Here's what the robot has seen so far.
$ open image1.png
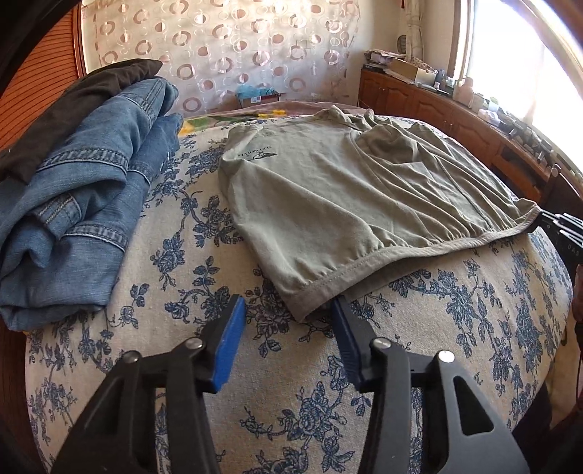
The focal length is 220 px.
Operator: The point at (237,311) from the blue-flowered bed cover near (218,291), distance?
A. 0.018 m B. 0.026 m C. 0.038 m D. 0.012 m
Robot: C.
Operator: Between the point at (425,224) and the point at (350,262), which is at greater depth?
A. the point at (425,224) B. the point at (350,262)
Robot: A.
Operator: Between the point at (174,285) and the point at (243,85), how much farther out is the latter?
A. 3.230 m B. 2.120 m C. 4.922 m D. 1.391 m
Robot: D.
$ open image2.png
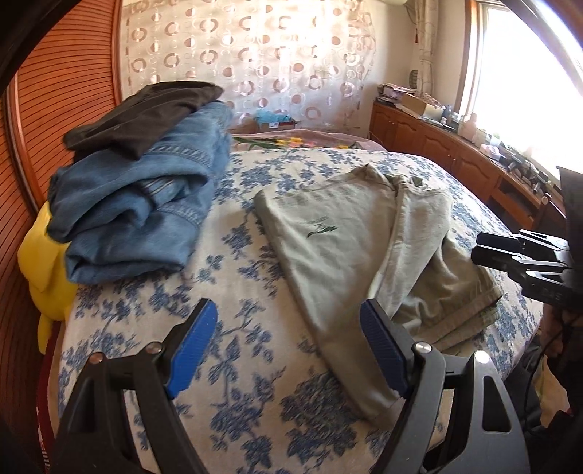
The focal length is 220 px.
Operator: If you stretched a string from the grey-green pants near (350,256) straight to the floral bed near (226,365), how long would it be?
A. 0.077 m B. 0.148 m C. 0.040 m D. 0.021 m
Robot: B.
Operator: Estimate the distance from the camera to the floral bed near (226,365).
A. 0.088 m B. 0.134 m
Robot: B.
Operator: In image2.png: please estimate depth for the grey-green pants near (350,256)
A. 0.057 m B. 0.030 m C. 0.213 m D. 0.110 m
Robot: C.
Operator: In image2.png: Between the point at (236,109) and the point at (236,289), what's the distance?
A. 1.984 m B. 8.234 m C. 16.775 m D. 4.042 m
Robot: A.
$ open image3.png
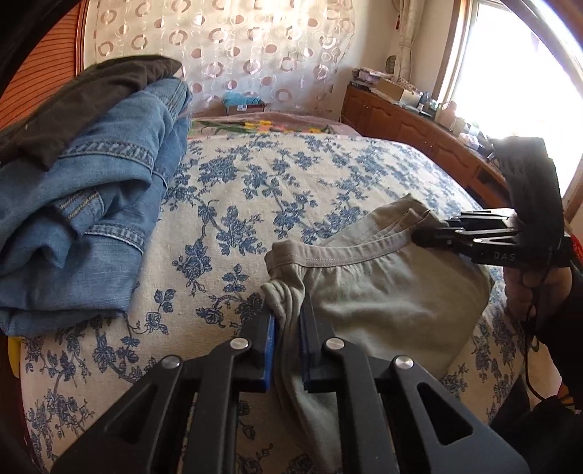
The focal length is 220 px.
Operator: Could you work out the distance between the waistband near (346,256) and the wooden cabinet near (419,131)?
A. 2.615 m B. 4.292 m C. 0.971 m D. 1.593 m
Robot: D.
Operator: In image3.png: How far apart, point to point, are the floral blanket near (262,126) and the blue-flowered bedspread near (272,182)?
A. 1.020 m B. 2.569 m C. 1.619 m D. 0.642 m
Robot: A.
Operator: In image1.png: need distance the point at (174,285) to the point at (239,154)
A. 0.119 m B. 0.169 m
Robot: B.
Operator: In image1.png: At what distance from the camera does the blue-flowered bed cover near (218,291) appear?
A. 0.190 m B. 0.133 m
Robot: B.
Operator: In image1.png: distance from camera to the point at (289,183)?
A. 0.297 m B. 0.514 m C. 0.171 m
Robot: C.
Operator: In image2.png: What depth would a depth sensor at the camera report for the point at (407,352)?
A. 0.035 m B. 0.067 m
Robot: B.
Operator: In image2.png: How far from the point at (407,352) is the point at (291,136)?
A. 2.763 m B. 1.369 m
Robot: B.
